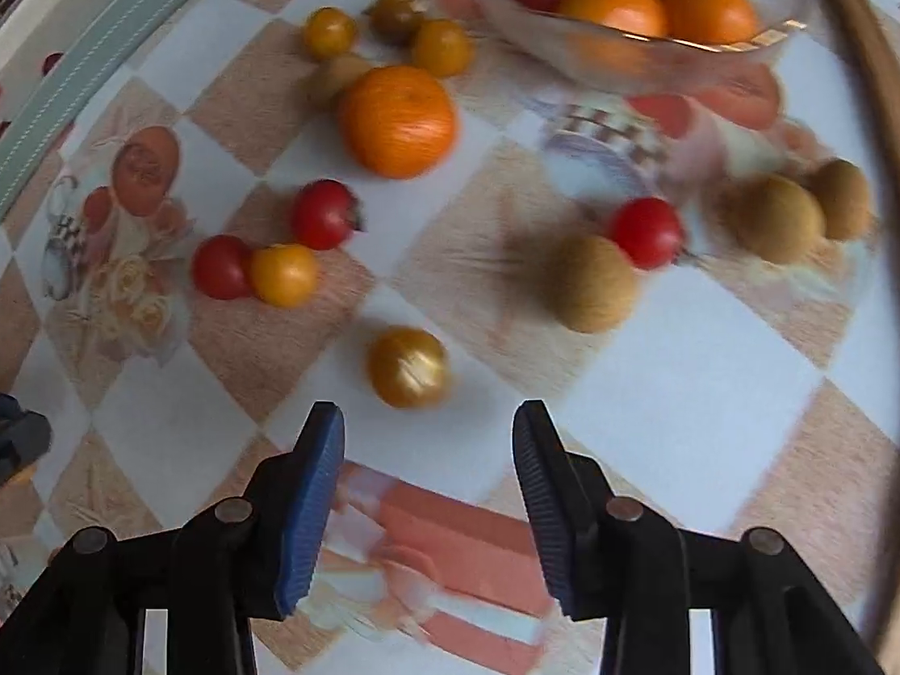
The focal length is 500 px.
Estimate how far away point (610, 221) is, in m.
0.133
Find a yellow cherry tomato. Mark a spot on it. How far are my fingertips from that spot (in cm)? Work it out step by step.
Where the fingertips would meet: pixel (430, 428), depth ≈ 12.9 cm
Yellow cherry tomato: pixel (406, 366), depth ≈ 13.0 cm
Forward = object depth − fingertip depth = 13.0 − 12.9 = 0.1 cm
Right of the fingertips ≈ -0.6 cm
Down from the fingertips ≈ -1.7 cm
Straight-line distance = √(forward² + right² + down²) = √(0.1² + (-0.6)² + (-1.7)²) = 1.8 cm
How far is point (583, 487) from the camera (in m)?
0.083
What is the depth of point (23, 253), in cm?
21.2
